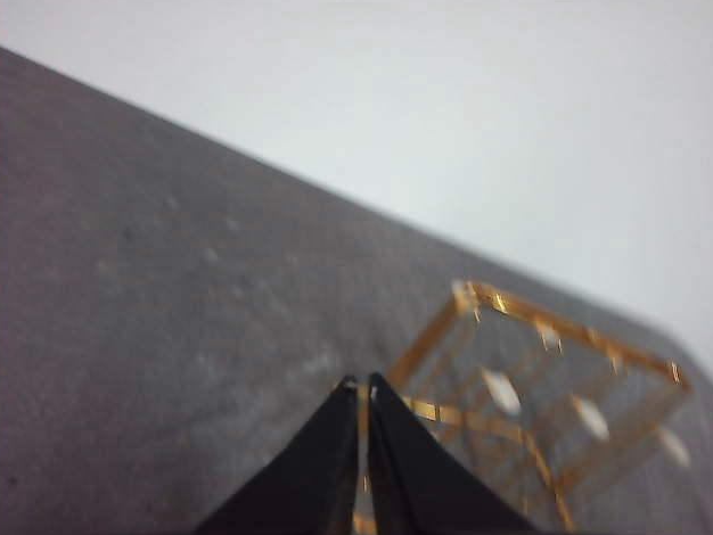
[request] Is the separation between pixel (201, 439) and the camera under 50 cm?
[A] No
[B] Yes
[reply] [B] Yes
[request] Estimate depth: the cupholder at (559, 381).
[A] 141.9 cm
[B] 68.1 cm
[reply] [B] 68.1 cm
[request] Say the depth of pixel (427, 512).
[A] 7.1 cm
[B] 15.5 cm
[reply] [A] 7.1 cm
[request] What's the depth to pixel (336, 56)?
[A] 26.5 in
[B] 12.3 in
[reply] [A] 26.5 in
